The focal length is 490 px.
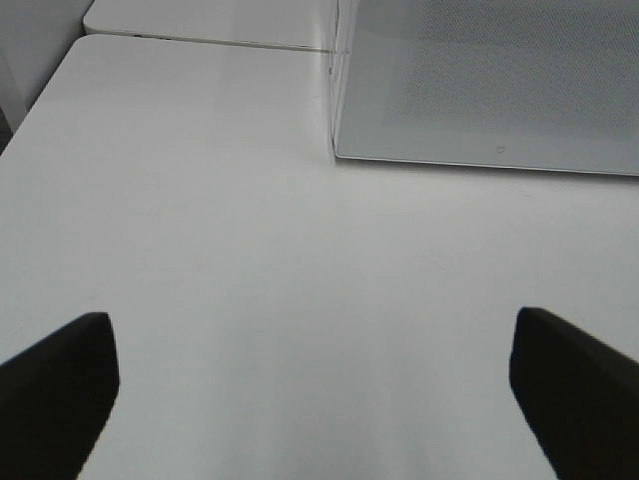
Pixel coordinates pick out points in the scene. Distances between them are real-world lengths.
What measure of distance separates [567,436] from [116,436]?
318 mm

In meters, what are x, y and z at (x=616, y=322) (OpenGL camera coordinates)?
(0.254, -0.089, -0.424)

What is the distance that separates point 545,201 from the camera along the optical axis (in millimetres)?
514

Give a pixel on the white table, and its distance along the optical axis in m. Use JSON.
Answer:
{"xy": [221, 221], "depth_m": 0.470}

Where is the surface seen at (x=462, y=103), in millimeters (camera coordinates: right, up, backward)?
(138, 109, -472)

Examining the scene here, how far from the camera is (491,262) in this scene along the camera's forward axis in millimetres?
457

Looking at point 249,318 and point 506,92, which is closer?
point 249,318

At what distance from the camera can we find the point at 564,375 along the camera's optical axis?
100 mm

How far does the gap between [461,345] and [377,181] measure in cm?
19.2

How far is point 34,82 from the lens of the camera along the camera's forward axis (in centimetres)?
57.7

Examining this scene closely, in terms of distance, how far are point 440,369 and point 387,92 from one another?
0.816 ft

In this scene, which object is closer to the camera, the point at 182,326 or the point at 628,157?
the point at 182,326

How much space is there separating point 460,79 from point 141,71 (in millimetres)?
397

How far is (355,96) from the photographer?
18.23 inches

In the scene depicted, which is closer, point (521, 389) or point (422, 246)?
point (521, 389)

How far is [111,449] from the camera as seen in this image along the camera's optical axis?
13.00 inches

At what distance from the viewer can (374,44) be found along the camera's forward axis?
421 mm

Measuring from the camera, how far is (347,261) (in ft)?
1.469
